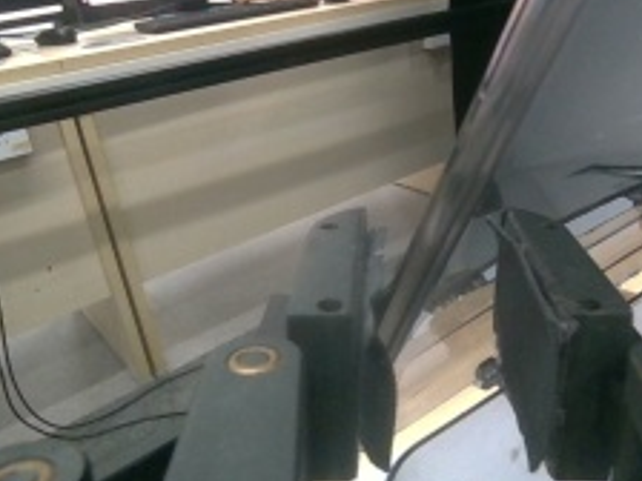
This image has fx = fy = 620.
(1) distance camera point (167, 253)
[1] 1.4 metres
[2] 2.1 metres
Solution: [1] 1.4 metres
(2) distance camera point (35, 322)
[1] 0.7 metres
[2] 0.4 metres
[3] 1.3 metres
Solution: [3] 1.3 metres
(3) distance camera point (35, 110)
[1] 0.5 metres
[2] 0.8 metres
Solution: [2] 0.8 metres
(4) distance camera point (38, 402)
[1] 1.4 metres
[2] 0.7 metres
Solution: [1] 1.4 metres
